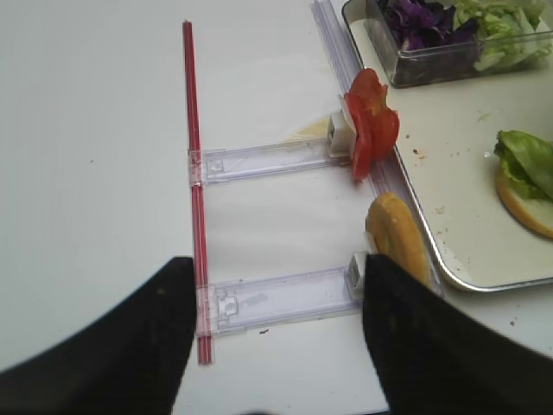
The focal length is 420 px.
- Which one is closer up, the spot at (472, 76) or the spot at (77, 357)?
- The spot at (77, 357).
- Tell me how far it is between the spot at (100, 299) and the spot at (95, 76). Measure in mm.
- 233 mm.
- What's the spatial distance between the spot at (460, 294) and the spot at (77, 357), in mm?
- 280 mm.
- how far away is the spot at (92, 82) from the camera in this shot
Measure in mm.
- 418 mm.
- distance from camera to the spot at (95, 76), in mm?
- 422 mm.
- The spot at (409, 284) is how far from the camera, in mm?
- 98 mm.
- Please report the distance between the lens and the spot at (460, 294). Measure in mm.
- 294 mm.
